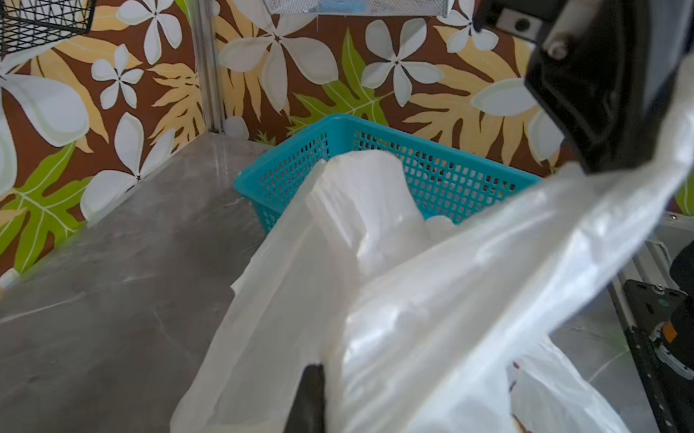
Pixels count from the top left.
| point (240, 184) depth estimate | 45 cm. |
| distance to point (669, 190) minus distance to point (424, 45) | -52 cm. |
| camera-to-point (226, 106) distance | 80 cm. |
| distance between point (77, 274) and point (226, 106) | 46 cm. |
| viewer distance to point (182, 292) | 45 cm. |
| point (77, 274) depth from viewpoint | 46 cm. |
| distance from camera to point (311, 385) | 9 cm. |
